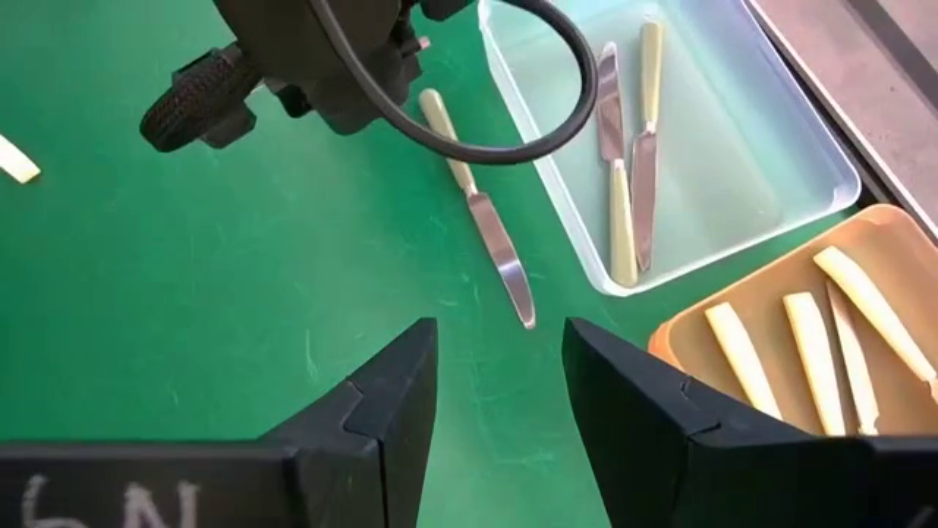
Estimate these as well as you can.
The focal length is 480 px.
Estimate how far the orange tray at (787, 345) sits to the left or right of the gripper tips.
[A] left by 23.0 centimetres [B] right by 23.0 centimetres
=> [B] right by 23.0 centimetres
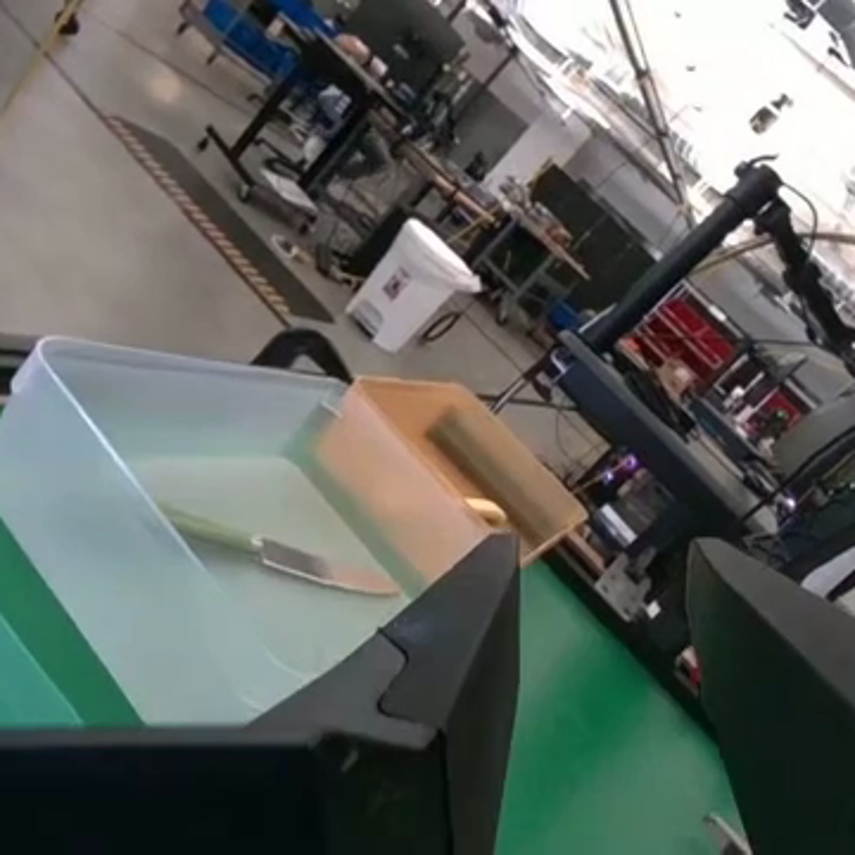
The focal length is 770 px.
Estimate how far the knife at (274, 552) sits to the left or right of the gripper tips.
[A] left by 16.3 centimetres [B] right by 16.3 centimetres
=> [A] left by 16.3 centimetres
